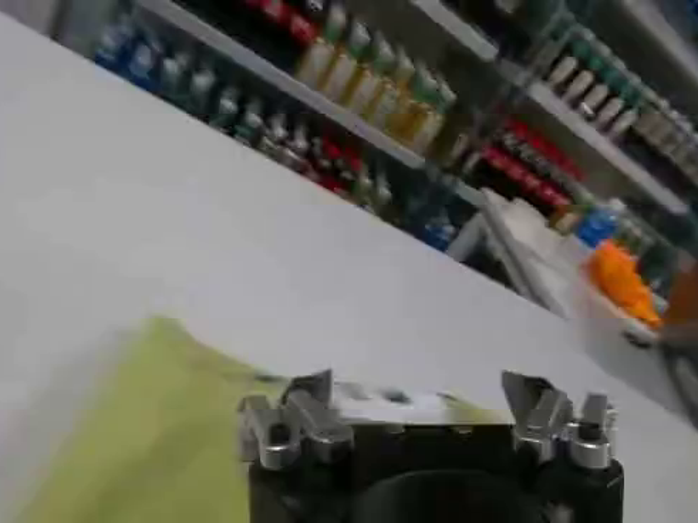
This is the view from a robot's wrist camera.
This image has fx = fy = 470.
Which of the two, the shirt at (148, 425) or the surface at (587, 85), is further from the camera?
[A] the shirt at (148, 425)
[B] the surface at (587, 85)

[B]

0.6 metres: is the surface at (688, 434) farther than that from the camera?
[A] No
[B] Yes

[B]

Give me the range from the camera to the surface at (56, 198).
[A] 0.362 metres
[B] 0.655 metres

[A]

Does the surface at (498, 29) lie farther from the camera than the surface at (101, 360)?
[A] Yes
[B] No

[A]

Give me the depth of the surface at (339, 172).
[A] 1.440 metres
[B] 2.506 metres

[A]

